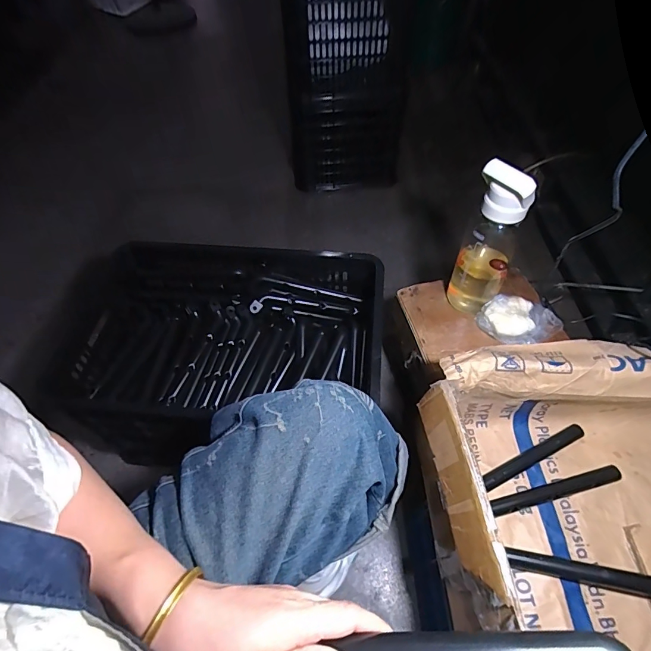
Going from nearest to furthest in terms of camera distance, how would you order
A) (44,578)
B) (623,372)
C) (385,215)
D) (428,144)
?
(44,578), (623,372), (428,144), (385,215)

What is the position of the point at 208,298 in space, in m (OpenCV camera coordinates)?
(-0.229, -0.053, 0.785)

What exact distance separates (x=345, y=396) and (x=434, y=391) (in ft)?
0.504

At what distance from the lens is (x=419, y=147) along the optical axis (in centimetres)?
129.1

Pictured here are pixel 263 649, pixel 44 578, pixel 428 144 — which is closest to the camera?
pixel 44 578

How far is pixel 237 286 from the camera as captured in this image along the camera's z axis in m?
0.809

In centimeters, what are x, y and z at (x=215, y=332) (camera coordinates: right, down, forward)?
(-20.9, 1.3, 75.7)

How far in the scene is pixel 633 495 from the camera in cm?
57.6

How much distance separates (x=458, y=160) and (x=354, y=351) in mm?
890

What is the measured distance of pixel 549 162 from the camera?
1070 millimetres

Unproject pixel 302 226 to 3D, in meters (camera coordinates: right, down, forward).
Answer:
(-0.084, -0.362, 1.464)

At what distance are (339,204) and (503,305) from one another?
2.744ft

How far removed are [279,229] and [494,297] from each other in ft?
3.031

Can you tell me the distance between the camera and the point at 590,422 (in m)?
0.626

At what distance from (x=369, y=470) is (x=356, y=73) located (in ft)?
3.502

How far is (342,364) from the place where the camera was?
2.527 feet

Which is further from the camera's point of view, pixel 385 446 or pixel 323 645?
pixel 385 446

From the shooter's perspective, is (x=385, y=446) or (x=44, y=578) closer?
(x=44, y=578)

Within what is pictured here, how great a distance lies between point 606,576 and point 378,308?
46.7 cm

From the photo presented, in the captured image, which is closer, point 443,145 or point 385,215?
point 443,145

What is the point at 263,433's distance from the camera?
16.73 inches

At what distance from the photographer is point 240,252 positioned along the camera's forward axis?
79.0 centimetres

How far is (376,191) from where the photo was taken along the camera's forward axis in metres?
1.370
